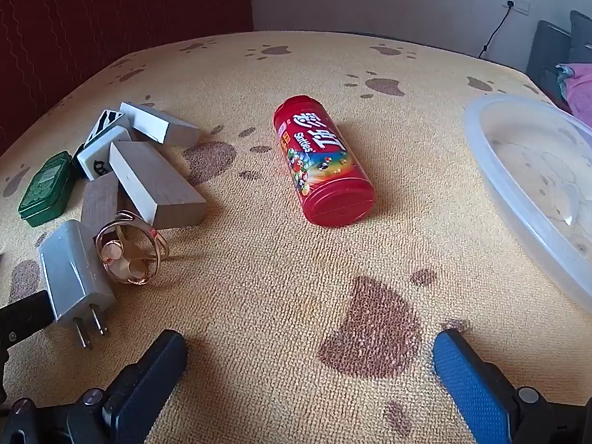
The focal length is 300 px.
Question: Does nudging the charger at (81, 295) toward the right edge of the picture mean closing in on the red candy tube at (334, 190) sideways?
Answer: Yes.

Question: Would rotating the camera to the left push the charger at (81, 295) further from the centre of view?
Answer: No.

